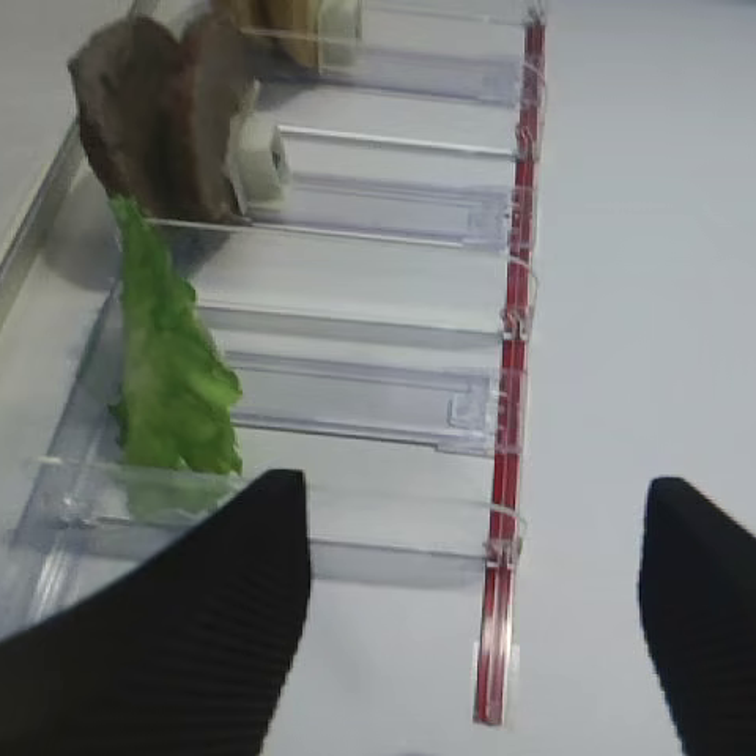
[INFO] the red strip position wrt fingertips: 1 centimeter to the right / 13 centimeters down / 14 centimeters forward
